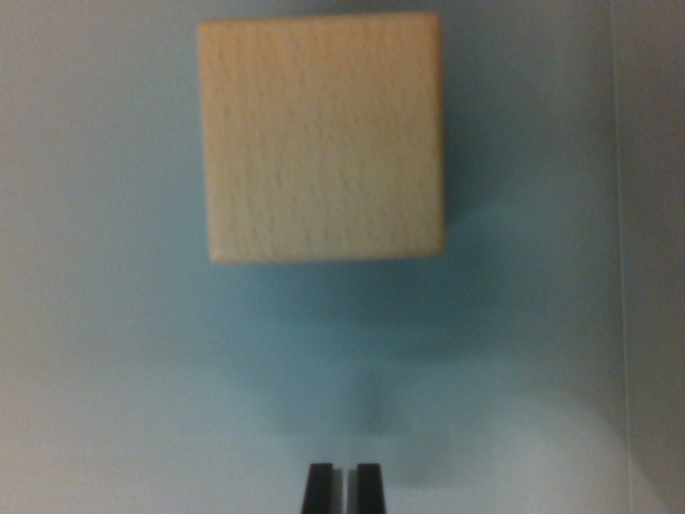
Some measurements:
**How far off is the pale wooden cube near x=322, y=137 from whoever took this picture? Write numbers in words.**
five inches

**Could you check which is nearer to the camera, the spot at x=75, y=437 or the spot at x=354, y=222?**
the spot at x=354, y=222

**Find the depth of the spot at x=28, y=58. Write numbers in words.**
six inches

**Let me check the distance from the spot at x=156, y=334 to the pale wooden cube near x=322, y=137. Write numbers in words.**
three inches

